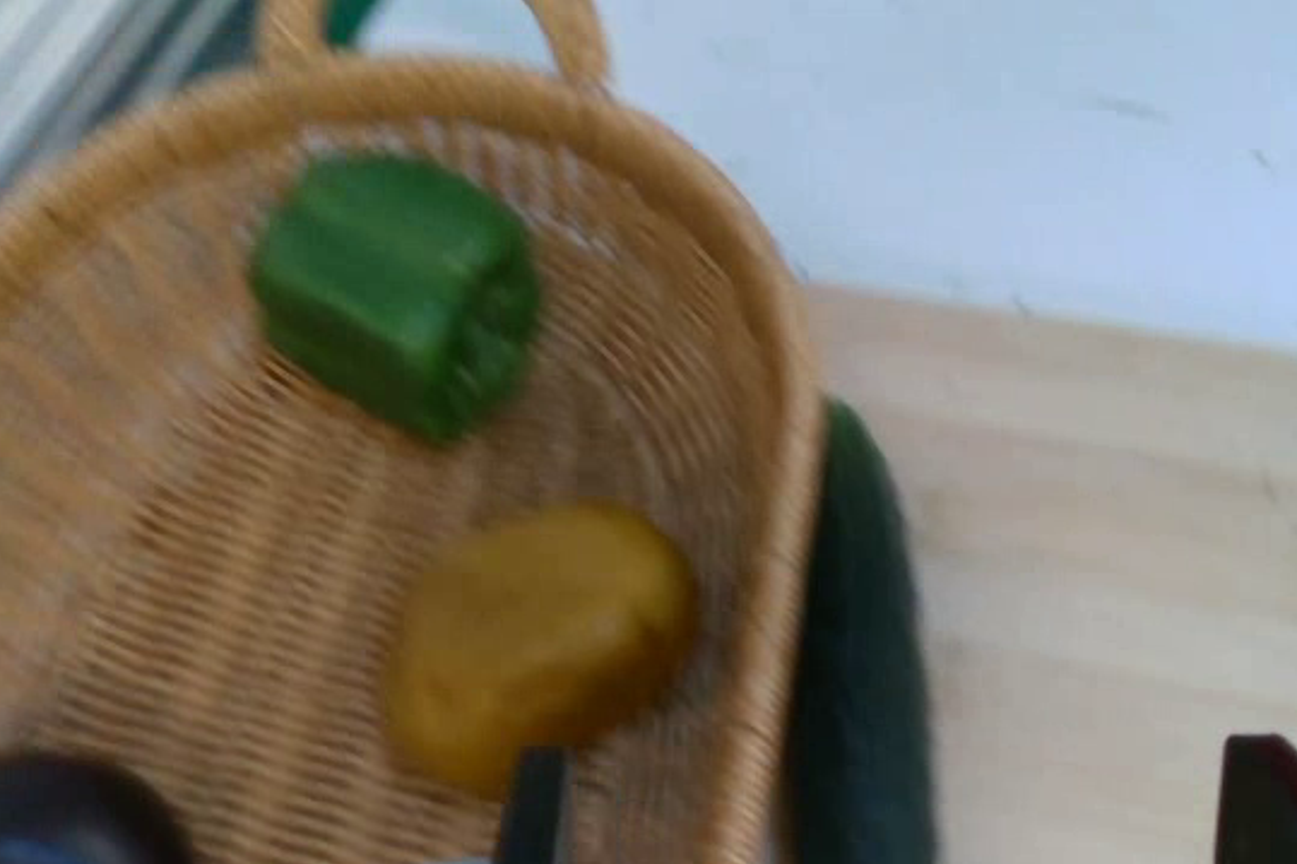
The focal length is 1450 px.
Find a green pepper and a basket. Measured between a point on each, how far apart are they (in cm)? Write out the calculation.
Green pepper: at (393, 270), depth ≈ 41.5 cm
Basket: at (138, 547), depth ≈ 45.4 cm
Gap across the image ≈ 11.6 cm
Depth gap = 45.4 − 41.5 = 3.9 cm
Total distance = √(gap across the image² + depth gap²) = √(11.6² + 3.9²) = 12.2 cm
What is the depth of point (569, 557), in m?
0.378
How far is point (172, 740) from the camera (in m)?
0.422
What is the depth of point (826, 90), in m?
0.530
